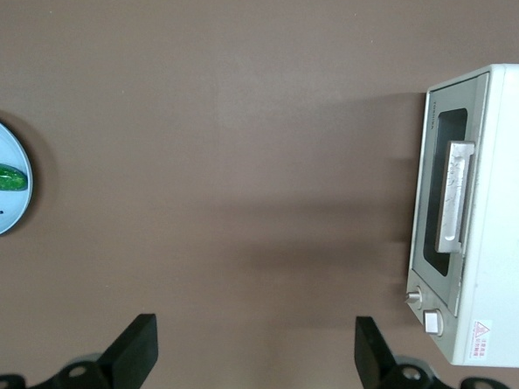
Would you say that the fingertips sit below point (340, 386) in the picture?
no
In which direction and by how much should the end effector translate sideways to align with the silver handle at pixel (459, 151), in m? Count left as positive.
-0.209
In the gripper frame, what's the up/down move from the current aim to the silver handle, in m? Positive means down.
-0.080
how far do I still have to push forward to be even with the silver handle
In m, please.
0.240
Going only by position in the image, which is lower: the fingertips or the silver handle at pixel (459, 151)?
the fingertips
